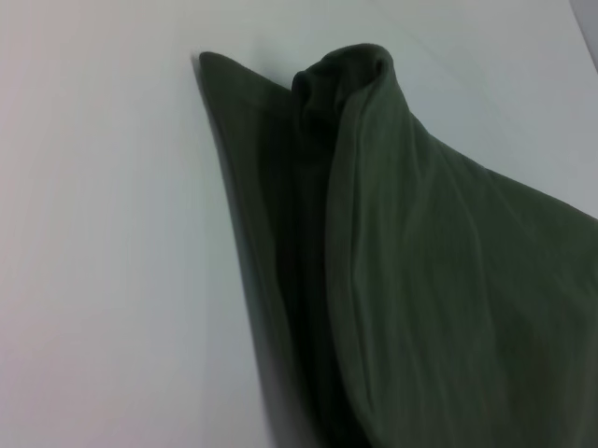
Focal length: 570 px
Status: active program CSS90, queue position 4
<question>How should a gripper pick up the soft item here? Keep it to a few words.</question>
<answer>Pinch a raised fold, lift gently.</answer>
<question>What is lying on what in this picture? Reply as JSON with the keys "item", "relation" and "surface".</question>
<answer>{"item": "dark green cloth", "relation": "on", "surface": "pale flat surface"}</answer>
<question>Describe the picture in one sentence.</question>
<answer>A dark green piece of fabric lies partly folded over itself on a plain, pale surface.</answer>
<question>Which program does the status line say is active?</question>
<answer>The active program is CSS90.</answer>
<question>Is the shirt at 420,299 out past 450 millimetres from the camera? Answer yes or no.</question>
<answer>No.</answer>
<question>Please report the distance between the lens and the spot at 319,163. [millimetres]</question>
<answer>The z-distance from the camera to the spot at 319,163 is 243 millimetres.</answer>
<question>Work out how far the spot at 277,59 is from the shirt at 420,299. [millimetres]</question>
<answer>Taking depth into account, the spot at 277,59 and the shirt at 420,299 are 140 millimetres apart.</answer>
